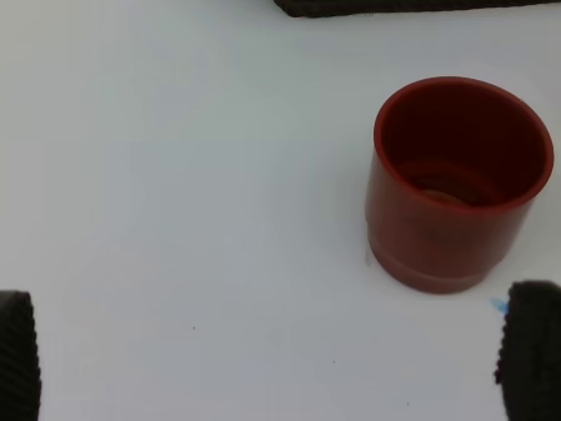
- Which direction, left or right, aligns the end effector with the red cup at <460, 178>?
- Right, no doubt.
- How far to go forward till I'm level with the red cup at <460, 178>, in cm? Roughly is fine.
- Roughly 29cm ahead of the tips.
